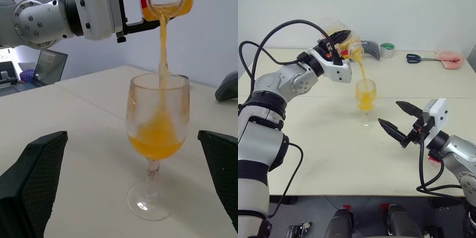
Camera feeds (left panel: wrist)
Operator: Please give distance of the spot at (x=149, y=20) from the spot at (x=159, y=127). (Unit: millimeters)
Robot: approx 125mm
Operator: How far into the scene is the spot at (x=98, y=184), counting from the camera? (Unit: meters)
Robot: Estimated at 0.291m.
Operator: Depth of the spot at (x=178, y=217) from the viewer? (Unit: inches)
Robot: 9.6in, roughly.
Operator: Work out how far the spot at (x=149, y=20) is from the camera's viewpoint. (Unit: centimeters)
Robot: It's 22.1cm away.
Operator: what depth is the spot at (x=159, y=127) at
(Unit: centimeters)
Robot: About 18.8cm.
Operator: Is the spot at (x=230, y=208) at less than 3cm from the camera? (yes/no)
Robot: no
